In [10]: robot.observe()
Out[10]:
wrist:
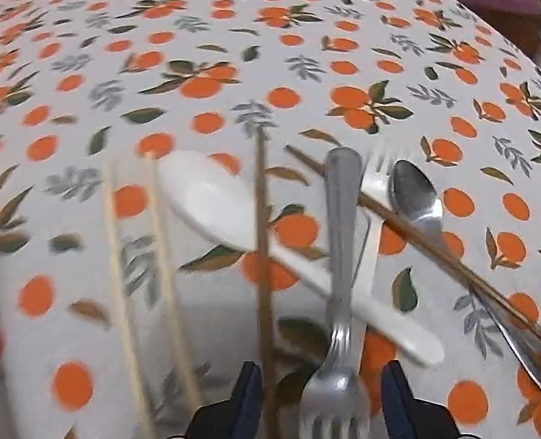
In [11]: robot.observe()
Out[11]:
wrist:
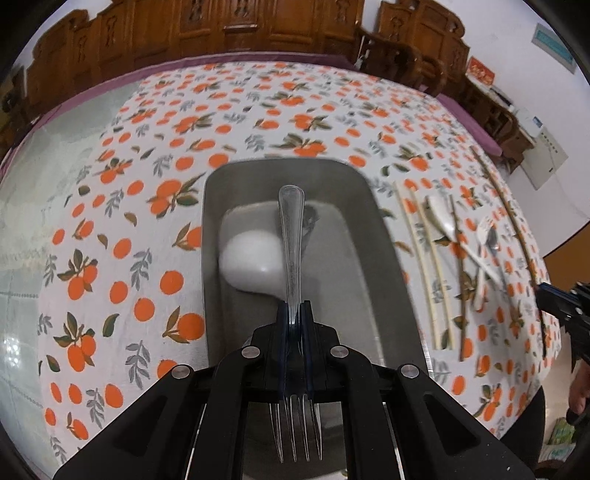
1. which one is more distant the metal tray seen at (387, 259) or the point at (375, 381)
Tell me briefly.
The metal tray seen at (387, 259) is further away.
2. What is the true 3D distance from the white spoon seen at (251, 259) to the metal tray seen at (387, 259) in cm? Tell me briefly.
Straight line: 9.6 cm.
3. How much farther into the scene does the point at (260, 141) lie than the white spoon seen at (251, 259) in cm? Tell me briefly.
The point at (260, 141) sits 9.3 cm further back.
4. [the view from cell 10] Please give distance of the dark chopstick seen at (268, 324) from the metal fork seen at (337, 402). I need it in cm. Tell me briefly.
~4.5 cm
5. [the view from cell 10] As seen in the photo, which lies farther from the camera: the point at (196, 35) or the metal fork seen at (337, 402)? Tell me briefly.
Looks like the point at (196, 35).
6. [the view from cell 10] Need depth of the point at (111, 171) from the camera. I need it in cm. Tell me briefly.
Looks like 20.8 cm.
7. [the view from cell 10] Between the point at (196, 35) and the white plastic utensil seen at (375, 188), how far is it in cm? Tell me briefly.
About 20.0 cm apart.
